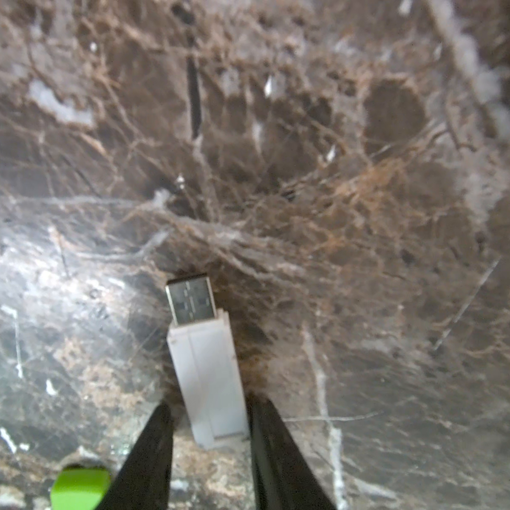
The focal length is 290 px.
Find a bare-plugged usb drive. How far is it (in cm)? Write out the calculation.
Position in the image: (210, 392)
Edges: (187, 277), (221, 446)
Span in pixels = sqrt((221 - 187)^2 + (446 - 277)^2) = 172 px
Actual span: about 4.8 cm
Distance from the camera = focal length * actual span / span in pixels = 290 * 4.8 / 172 = 8.1 cm
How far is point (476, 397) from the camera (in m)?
0.097
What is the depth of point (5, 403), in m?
0.094
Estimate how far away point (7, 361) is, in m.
0.089
